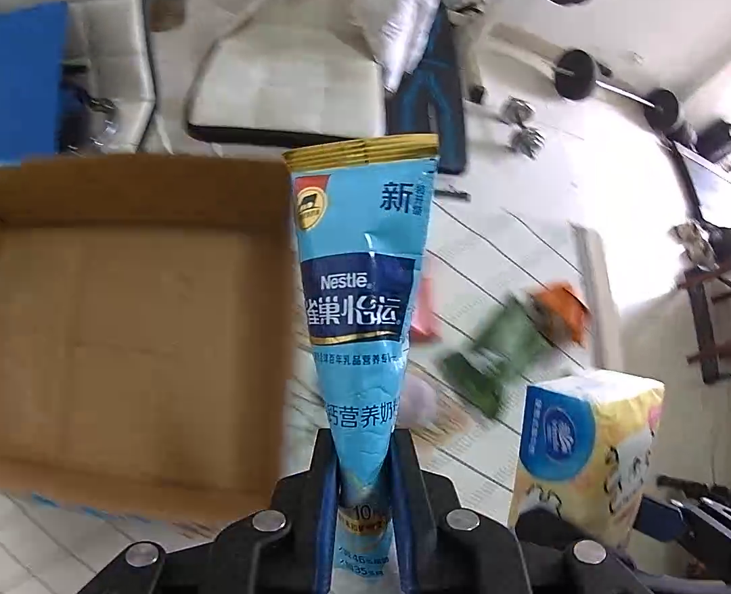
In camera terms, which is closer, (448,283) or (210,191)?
(210,191)

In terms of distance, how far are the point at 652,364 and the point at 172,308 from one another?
178.4 cm

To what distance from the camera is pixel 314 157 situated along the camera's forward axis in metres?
0.09

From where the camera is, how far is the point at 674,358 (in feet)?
4.87

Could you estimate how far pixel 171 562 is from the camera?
0.202ft

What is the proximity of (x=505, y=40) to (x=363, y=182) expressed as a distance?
2425 millimetres

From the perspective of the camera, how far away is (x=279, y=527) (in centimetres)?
7.2

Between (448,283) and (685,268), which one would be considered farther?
(685,268)

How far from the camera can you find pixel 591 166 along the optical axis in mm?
1707

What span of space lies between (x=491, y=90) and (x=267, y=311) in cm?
177.0

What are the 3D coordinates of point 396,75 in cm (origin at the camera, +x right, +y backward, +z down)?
(9.0, -107.9, -64.9)

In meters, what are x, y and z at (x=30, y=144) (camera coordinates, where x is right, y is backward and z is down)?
(-0.643, -0.563, -0.314)

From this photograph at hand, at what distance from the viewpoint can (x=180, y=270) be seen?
0.36 metres

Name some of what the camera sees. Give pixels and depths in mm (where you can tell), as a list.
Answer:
- blue Nestle sachet (365,304): 93 mm
- open cardboard box (100,331): 324 mm
- yellow tissue pack (594,446)
- table (493,270): 454 mm

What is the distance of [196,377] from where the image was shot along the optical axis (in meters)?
0.34

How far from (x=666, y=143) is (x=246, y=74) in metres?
2.60

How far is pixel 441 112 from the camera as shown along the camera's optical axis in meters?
1.34

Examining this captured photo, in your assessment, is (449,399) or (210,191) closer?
(210,191)
